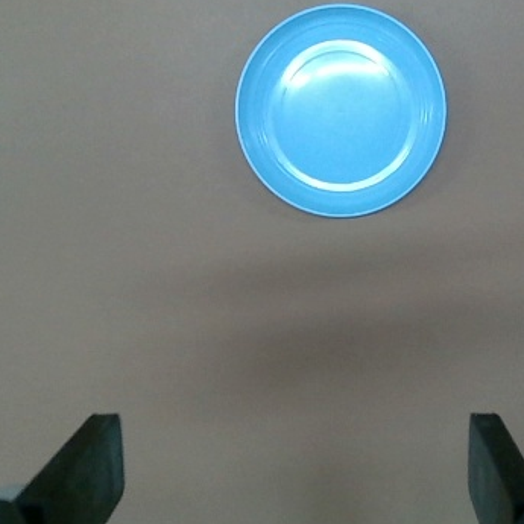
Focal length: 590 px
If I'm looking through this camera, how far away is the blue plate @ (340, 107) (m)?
Approx. 0.566 m
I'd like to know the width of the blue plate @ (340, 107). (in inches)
Approx. 7.7 in
